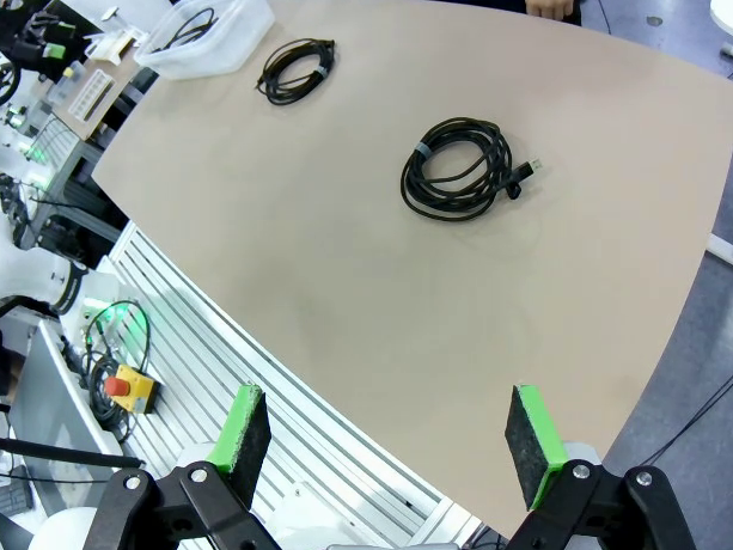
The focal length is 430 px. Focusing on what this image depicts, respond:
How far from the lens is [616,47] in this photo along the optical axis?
0.46 m

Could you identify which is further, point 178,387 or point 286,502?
point 178,387

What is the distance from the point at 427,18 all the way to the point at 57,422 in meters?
1.18

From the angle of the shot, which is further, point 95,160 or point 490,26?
point 95,160

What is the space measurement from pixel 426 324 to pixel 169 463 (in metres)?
0.60

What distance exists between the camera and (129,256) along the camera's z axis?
98.8cm

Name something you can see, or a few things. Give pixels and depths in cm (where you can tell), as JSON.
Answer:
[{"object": "clear plastic bin", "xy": [246, 31]}, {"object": "red stop button", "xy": [121, 385], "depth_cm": 71.4}]

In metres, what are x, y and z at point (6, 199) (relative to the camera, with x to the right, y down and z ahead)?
(-1.873, -0.409, 1.661)

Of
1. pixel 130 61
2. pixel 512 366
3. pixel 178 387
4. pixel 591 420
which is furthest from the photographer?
pixel 130 61

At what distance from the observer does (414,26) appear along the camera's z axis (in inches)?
24.50

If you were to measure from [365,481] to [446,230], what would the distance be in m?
0.36

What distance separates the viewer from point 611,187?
1.341 feet

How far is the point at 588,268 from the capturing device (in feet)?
1.29

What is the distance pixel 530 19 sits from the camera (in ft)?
1.75

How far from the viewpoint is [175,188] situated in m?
0.73

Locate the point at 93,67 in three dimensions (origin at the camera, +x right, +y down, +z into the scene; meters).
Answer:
(-1.454, -1.114, 1.791)

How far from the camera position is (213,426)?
0.70 metres

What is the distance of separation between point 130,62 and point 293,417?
6.028 feet
